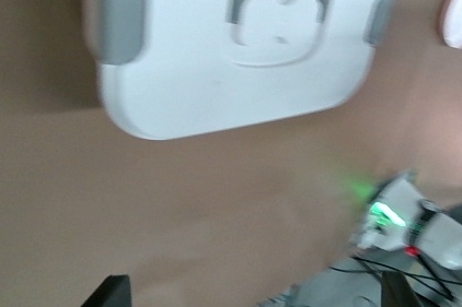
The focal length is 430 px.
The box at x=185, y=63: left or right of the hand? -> Left.
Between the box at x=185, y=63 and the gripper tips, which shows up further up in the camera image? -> The box at x=185, y=63.
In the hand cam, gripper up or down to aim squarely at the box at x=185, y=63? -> Up.
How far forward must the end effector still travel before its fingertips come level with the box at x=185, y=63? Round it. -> About 22 centimeters.
